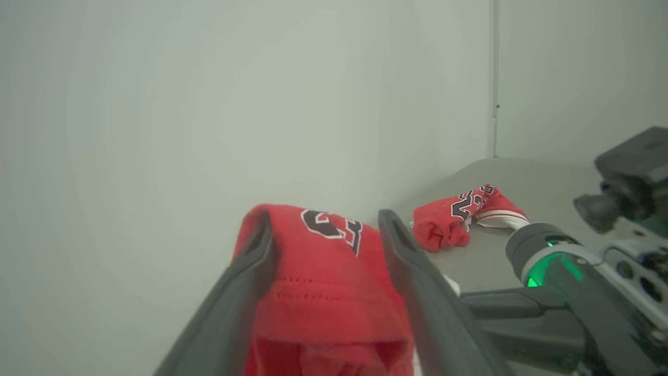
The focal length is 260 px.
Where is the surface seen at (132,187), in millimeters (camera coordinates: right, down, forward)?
(-384, -22, 462)

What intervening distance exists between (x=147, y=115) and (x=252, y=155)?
0.732 feet

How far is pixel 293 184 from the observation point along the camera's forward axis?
70.8 cm

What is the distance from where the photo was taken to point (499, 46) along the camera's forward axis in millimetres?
1142

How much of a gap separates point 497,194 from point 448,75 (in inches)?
33.47

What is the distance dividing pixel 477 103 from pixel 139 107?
1564mm

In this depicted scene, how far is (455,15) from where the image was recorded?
43.85 inches

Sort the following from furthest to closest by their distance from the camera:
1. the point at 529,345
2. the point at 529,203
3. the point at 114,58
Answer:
the point at 529,203
the point at 114,58
the point at 529,345

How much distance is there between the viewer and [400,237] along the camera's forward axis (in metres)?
0.09

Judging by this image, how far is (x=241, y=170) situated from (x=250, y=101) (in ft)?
0.54

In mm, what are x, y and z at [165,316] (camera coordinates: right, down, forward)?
(-375, 257, 537)

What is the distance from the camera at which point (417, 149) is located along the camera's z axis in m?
1.11

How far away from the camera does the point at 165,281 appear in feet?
1.72

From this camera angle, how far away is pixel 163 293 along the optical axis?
52.7cm

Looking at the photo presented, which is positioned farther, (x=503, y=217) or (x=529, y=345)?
(x=503, y=217)

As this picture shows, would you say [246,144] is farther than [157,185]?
Yes

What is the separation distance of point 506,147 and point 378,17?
952 millimetres

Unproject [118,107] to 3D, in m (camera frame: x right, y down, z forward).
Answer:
(-0.386, -0.163, 0.427)

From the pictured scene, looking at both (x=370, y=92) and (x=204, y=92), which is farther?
(x=370, y=92)

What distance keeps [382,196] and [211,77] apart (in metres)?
0.70

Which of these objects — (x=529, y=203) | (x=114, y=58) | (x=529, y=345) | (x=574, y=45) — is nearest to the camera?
(x=529, y=345)

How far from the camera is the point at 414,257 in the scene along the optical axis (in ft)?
0.27

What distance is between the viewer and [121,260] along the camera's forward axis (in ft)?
1.53
